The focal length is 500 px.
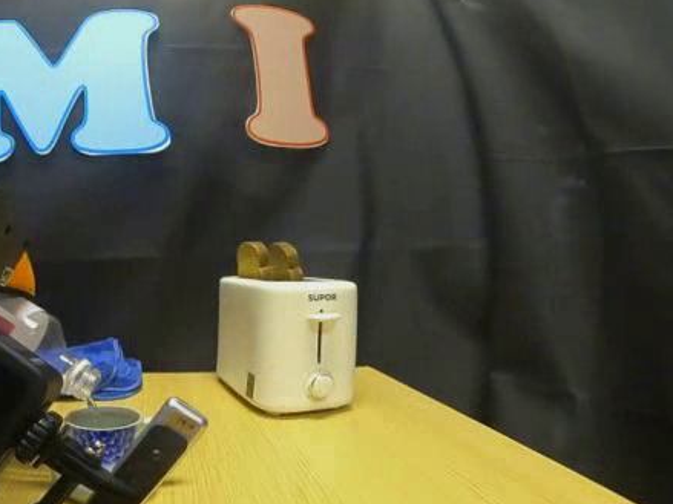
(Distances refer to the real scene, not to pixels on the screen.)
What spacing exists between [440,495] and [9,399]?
1.096ft

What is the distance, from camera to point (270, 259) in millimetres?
615

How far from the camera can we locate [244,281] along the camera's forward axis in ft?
2.009

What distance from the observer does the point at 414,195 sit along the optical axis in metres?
0.846

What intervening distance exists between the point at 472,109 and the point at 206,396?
701mm

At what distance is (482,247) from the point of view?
810mm

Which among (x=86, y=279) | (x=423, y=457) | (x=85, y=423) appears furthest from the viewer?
(x=86, y=279)

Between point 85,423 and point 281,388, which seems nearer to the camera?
point 85,423

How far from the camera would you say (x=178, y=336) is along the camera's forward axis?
27.78 inches

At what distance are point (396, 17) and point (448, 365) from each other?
721 millimetres

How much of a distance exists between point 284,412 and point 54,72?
0.655m

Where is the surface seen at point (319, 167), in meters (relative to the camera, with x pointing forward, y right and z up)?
(0.822, -0.021, 0.157)

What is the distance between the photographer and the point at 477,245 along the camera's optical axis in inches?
32.05

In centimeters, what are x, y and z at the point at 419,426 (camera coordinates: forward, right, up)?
(51.9, 10.9, -20.7)

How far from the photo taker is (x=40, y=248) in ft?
2.009

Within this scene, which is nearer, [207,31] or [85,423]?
[85,423]

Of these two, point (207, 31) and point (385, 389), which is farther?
point (207, 31)

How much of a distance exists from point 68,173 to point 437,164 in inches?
24.03

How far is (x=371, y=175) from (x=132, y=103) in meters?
0.420

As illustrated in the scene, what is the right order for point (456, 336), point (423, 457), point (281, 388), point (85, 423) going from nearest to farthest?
point (85, 423) → point (423, 457) → point (281, 388) → point (456, 336)

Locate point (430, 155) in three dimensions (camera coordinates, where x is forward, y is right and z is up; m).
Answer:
(0.849, 0.179, 0.187)

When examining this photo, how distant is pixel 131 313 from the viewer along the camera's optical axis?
0.675 meters

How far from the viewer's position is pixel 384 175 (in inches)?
33.86
